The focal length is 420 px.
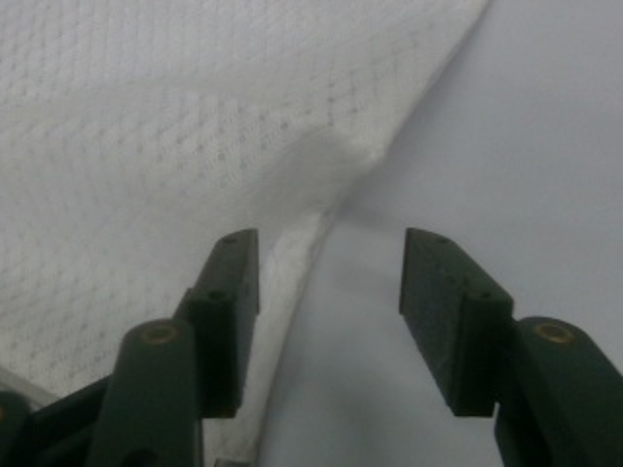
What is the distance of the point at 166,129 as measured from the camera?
0.424ft

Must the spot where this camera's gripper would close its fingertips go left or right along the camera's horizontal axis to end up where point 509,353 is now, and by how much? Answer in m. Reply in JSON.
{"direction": "right", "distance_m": 0.027}

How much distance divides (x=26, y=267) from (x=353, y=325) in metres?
0.120

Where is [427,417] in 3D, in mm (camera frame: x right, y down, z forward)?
(37, 58, 135)

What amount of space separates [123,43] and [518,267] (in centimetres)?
16.5

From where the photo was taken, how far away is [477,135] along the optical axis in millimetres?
144

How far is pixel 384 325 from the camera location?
13.9 centimetres

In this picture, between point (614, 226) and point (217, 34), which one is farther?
point (217, 34)

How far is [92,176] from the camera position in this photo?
5.55 inches

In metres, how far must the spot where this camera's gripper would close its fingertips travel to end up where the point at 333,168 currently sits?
0.029

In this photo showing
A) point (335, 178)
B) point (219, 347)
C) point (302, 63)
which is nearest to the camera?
point (219, 347)

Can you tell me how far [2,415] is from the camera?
52mm

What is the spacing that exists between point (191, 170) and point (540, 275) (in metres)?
0.115

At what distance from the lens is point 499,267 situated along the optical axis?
0.457 ft

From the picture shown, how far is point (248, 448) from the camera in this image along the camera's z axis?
0.129 metres

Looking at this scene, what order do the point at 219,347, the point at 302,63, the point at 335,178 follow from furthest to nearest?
the point at 302,63 > the point at 335,178 > the point at 219,347

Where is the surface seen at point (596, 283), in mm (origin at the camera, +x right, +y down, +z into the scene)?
(90, 16, 137)

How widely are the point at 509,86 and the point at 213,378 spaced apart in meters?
0.133

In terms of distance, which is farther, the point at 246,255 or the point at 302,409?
the point at 302,409

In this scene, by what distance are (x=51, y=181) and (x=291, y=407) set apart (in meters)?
0.115

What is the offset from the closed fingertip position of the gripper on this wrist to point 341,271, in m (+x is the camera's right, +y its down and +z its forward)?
(0.006, 0.006, 0.029)

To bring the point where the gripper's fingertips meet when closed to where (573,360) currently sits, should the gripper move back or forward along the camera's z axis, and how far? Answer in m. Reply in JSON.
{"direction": "back", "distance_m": 0.052}

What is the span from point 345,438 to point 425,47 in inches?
5.27

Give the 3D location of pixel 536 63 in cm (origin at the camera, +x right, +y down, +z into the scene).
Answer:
(7.6, -5.8, 14.5)

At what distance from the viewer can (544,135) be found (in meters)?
0.143

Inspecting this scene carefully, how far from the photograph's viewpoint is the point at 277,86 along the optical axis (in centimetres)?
15.0
